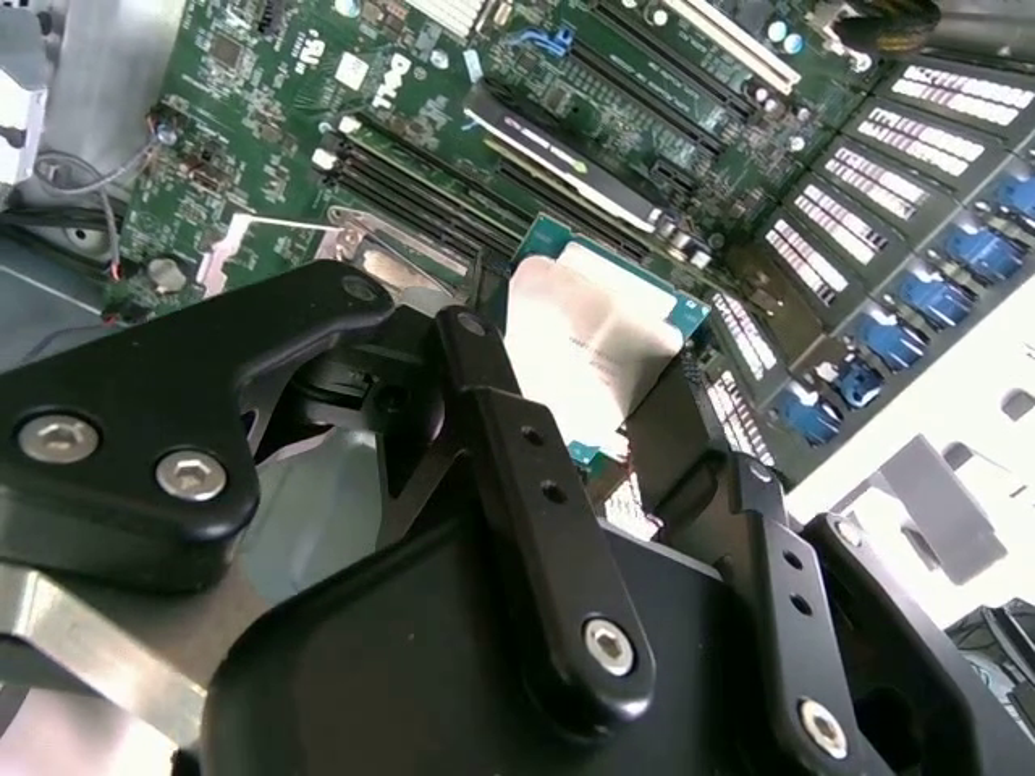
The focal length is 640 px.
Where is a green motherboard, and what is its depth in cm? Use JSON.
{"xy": [311, 112], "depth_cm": 30.6}
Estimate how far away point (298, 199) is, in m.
0.328
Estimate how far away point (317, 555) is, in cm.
31.8
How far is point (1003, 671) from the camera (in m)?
1.840
